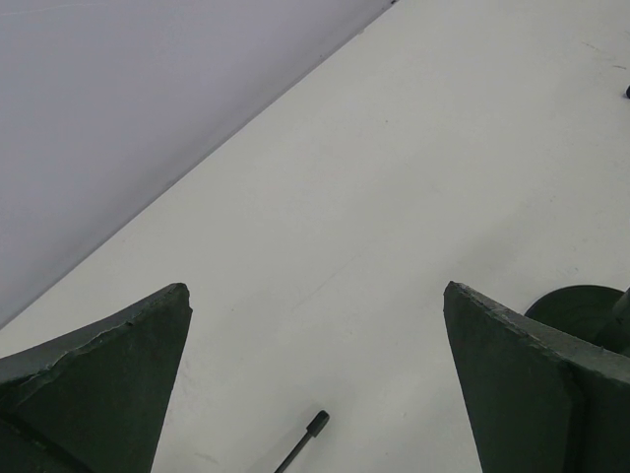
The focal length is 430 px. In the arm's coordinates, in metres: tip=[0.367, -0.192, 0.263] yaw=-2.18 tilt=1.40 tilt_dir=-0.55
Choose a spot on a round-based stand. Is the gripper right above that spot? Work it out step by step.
Round-based stand: at (574, 309)
Where the gripper would land: (416, 399)
Offset right in the image ≈ 0.130 m
Offset up in the image ≈ 0.057 m
Image right, in the arm's axes = (cos(yaw), sin(yaw)) = (cos(-2.18), sin(-2.18)) = (-0.572, -0.820)
Image up, in the arm's axes = (-sin(yaw), cos(yaw)) = (0.820, -0.572)
Move = offset right · image right + offset up · image up = 0.130 · (-0.572, -0.820) + 0.057 · (0.820, -0.572) = (-0.028, -0.139) m
Target = tip + move = (0.367, -0.192) + (-0.028, -0.139) = (0.339, -0.331) m
Length of the move = √((-0.028)² + (-0.139)²) = 0.142 m
Lined up (within 0.02 m)? 0.142 ≥ 0.02, so no
